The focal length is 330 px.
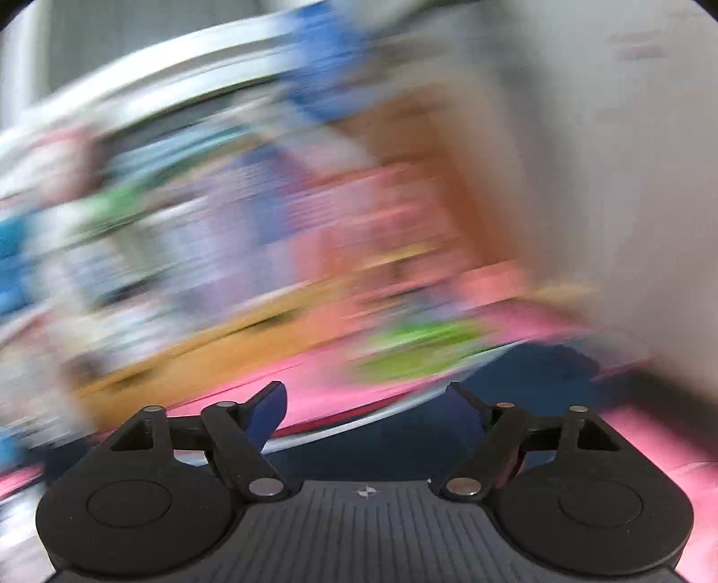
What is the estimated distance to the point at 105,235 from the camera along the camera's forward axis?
1.342 ft

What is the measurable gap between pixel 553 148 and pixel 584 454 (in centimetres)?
28.8

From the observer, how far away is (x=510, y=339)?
315 mm

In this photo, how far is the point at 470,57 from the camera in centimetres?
23.6

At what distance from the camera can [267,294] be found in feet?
1.53

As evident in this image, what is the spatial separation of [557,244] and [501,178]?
89mm

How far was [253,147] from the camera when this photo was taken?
0.44 meters

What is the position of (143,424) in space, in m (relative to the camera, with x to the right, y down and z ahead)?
(-0.059, 0.035, 0.073)

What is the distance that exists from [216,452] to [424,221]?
0.27m

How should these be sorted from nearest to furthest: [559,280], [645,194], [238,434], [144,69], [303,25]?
[238,434] → [645,194] → [559,280] → [303,25] → [144,69]

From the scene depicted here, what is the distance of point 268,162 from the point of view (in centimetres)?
45.4

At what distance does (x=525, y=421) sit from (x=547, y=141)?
0.27 meters

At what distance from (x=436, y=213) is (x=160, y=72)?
1.961ft

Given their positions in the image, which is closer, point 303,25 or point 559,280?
point 559,280

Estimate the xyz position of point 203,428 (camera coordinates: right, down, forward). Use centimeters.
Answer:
(-4.1, 3.5, 7.7)

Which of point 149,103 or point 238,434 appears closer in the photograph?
point 238,434

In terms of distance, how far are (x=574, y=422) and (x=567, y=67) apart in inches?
12.58

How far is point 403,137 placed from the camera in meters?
0.30

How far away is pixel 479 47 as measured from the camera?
22.7 cm

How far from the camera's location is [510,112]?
0.25 meters

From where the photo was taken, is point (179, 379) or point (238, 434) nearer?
point (238, 434)

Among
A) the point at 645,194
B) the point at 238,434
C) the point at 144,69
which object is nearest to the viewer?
the point at 238,434

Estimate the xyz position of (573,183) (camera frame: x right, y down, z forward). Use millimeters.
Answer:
(205, -108, 267)
